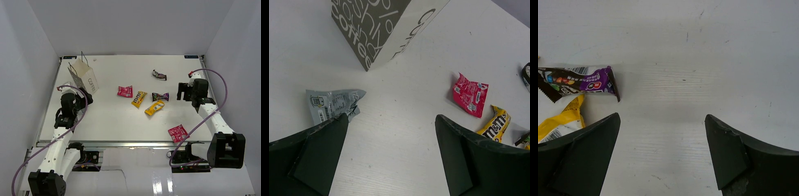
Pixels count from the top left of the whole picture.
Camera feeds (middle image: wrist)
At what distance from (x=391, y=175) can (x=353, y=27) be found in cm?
26.7

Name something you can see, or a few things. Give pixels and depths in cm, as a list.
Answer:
- bag [379, 28]: 20.1 cm
- pink packet [469, 94]: 38.8 cm

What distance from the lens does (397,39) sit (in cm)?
21.6

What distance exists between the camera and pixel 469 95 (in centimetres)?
38.7

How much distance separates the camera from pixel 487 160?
6.3 cm

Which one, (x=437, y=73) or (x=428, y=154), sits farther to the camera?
(x=437, y=73)

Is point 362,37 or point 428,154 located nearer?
point 362,37

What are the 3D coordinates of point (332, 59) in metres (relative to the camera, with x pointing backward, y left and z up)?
(-0.293, 0.117, 0.074)

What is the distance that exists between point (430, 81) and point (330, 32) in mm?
229

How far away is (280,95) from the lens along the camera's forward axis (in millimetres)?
252

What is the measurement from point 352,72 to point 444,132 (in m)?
0.23

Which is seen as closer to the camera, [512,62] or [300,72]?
[300,72]

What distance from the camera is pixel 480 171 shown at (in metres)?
0.07

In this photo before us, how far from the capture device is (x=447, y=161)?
0.12 meters

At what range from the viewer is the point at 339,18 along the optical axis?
0.934 ft

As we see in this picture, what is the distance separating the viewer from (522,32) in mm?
556

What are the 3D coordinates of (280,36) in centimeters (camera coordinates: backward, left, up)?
(-26.8, 19.5, 10.6)

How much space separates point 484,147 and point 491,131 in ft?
1.20
